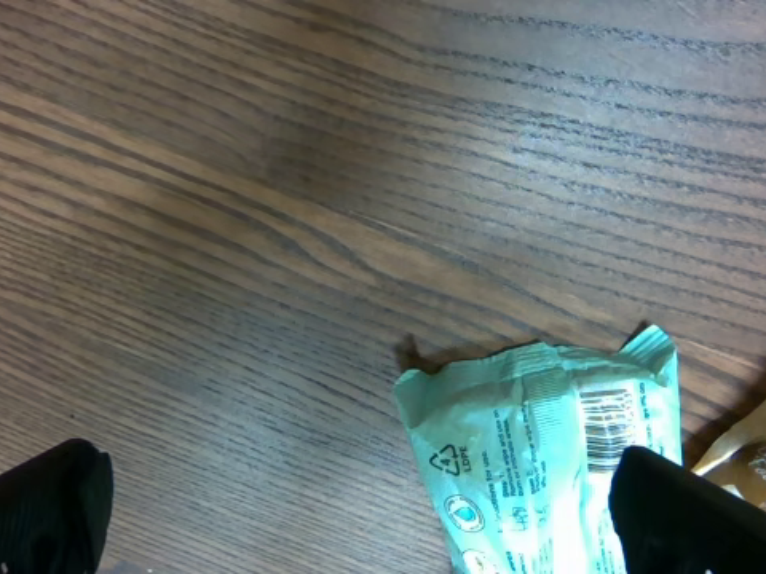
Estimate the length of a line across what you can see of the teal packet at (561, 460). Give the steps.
Real span: about 7.3 cm
Opposite edges: (423, 480), (679, 443)
Span in pixels = sqrt((679 - 423)^2 + (480 - 443)^2) = 259 px
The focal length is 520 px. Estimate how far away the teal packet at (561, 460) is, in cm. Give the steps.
Distance from the camera = focal length * real span / span in pixels = 520 * 7.3 / 259 = 14.7 cm
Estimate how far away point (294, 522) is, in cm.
19.0
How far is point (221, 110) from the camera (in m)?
0.152
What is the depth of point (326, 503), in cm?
18.6
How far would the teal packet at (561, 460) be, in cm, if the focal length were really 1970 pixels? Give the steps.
Distance from the camera = focal length * real span / span in pixels = 1970 * 7.3 / 259 = 55.5 cm
